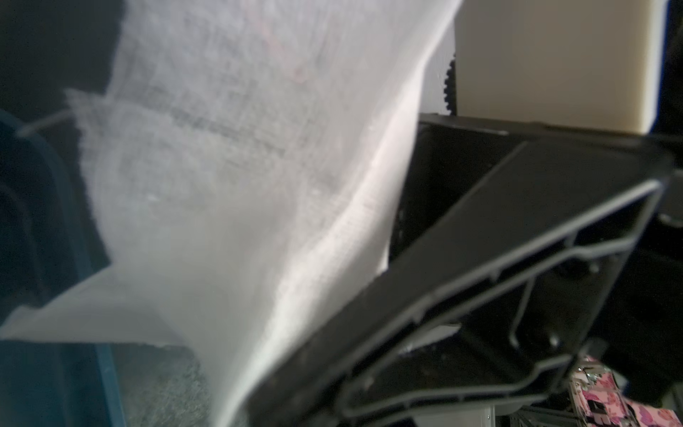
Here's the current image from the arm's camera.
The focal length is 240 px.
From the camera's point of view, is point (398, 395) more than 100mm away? no
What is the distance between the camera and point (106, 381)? 123mm
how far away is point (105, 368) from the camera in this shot 124mm
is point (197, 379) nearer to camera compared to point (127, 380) no
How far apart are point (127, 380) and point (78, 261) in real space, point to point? 104mm
